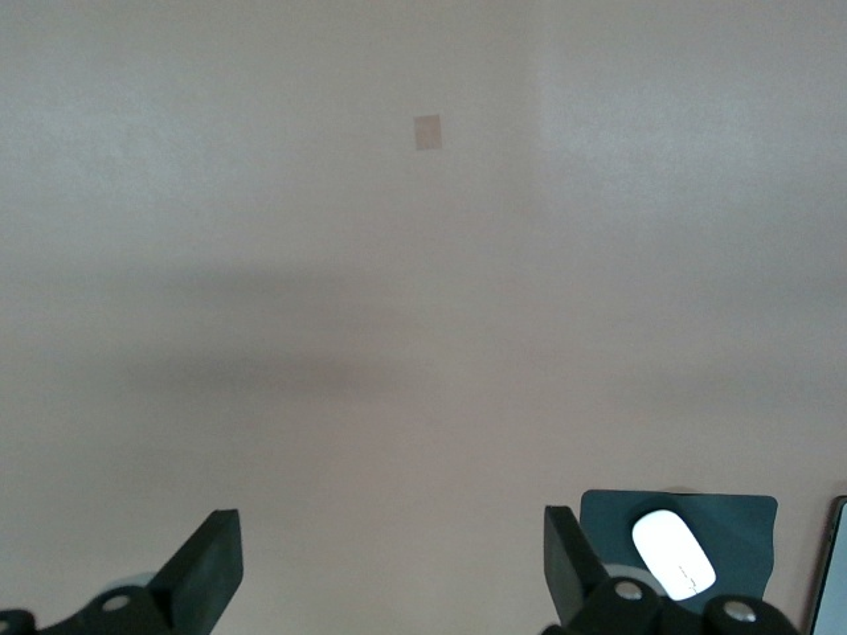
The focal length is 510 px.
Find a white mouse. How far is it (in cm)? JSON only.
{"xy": [672, 552], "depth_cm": 53.0}
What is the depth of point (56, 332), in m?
0.526
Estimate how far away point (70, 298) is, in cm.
51.6
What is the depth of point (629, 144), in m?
0.462
